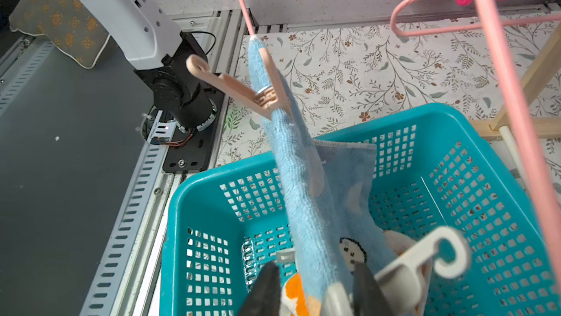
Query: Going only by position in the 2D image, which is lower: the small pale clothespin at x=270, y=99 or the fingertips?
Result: In the 2D image, the fingertips appear lower than the small pale clothespin at x=270, y=99.
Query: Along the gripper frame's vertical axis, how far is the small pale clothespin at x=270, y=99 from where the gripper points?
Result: In the gripper's frame, the vertical correction needed to align with the small pale clothespin at x=270, y=99 is 2.7 cm up.
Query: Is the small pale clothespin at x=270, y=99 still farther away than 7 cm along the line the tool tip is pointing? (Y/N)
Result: Y
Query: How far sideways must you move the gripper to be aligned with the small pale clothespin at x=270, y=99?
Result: For the small pale clothespin at x=270, y=99: 2.8 cm to the left.
